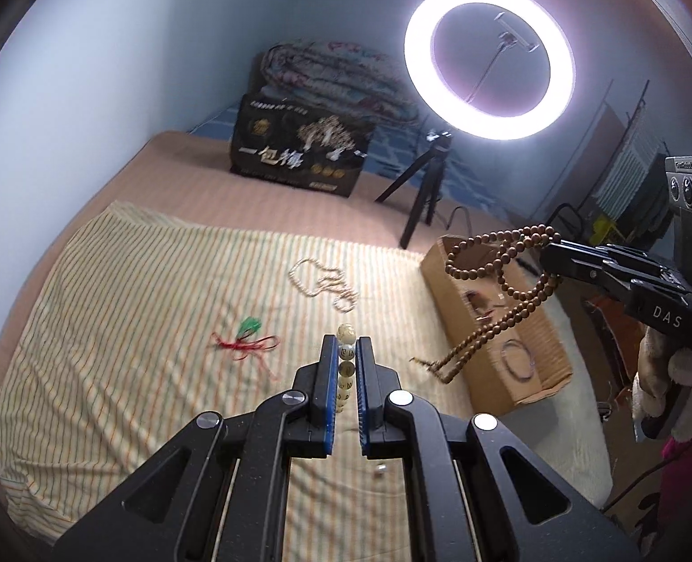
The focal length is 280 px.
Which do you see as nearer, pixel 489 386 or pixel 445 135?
pixel 489 386

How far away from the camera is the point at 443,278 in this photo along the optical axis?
348 mm

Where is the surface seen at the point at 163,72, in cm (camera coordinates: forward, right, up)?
(33.9, -37.3, 42.2)

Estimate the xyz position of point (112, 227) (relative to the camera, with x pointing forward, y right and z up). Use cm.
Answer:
(26.8, -31.8, 7.0)

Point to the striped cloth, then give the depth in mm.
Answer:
(120,305), 220 mm

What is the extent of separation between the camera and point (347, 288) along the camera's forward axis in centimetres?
34.3

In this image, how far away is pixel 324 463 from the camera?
0.201 m

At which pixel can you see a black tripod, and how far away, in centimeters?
(421, 189), 41.9 centimeters

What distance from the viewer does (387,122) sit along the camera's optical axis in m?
1.040

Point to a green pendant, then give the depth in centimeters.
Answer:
(243, 341), 25.4 centimeters

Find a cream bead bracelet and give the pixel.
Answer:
(346, 349)

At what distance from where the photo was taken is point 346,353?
122mm

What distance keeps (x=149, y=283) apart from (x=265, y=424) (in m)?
0.270

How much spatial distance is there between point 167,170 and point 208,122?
14.03 inches

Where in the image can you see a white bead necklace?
(325,283)

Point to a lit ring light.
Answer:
[489,66]

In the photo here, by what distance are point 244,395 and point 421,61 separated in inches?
18.20

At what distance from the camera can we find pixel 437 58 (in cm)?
28.2

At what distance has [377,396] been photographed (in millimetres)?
84

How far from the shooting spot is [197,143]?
0.469 metres

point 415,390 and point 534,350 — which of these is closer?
point 415,390

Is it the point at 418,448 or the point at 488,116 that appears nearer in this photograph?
the point at 418,448

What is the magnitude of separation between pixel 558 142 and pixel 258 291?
2.247 m
